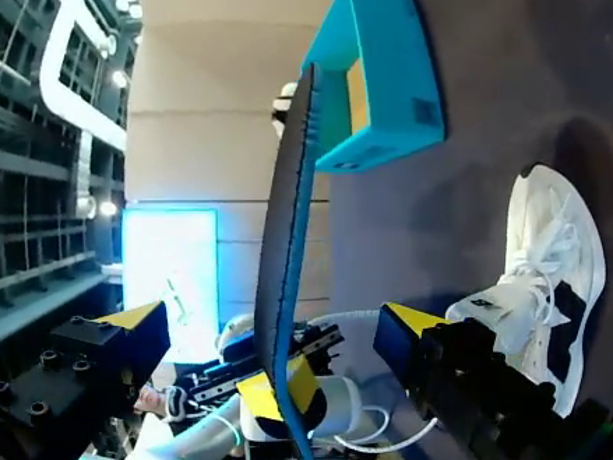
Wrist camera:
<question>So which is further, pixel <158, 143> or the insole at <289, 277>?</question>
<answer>pixel <158, 143></answer>
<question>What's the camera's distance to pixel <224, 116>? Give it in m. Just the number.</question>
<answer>1.89</answer>
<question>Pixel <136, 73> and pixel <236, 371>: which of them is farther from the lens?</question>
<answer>pixel <136, 73></answer>
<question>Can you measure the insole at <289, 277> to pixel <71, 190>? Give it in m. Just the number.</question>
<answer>5.81</answer>
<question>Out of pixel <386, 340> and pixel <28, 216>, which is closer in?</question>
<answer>pixel <386, 340></answer>
